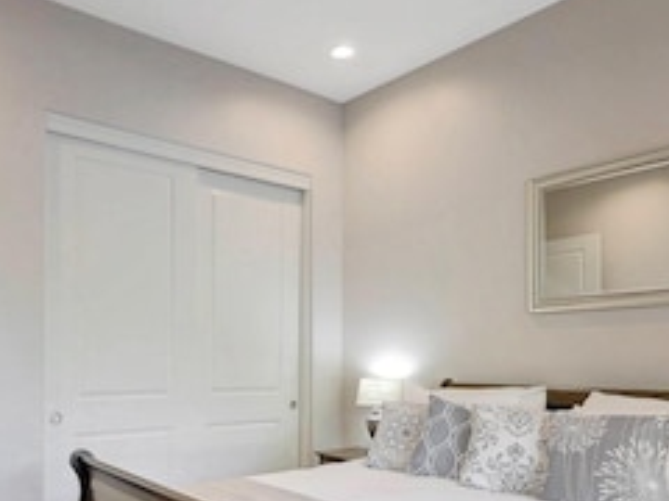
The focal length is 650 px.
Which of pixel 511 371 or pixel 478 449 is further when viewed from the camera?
pixel 511 371

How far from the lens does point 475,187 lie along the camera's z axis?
4058mm

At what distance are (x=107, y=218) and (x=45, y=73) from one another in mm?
795

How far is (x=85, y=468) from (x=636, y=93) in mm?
3064

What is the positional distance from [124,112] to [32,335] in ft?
4.47

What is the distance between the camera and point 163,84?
12.9ft

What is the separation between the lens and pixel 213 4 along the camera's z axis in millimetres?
3645

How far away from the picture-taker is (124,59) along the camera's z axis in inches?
148

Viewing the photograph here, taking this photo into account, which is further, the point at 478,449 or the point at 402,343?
the point at 402,343

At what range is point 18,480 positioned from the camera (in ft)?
9.85

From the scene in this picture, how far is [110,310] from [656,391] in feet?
9.11

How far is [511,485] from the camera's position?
8.84 ft

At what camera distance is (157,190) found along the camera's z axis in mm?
3864

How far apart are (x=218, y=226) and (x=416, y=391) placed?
161 cm

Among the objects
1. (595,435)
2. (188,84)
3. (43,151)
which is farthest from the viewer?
(188,84)

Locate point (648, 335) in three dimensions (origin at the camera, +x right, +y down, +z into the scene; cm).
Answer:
(143, 43, 323)

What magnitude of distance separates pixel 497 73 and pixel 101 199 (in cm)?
235

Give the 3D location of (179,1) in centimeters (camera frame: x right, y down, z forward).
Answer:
(-85, -127, 359)

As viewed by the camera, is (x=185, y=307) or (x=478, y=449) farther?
(x=185, y=307)

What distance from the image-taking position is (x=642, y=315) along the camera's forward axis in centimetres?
327

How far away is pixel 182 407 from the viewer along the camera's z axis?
12.5ft

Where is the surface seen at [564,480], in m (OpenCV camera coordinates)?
(0.85, 0.89, 2.50)

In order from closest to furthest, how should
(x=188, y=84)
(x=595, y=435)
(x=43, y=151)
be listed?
(x=595, y=435) → (x=43, y=151) → (x=188, y=84)
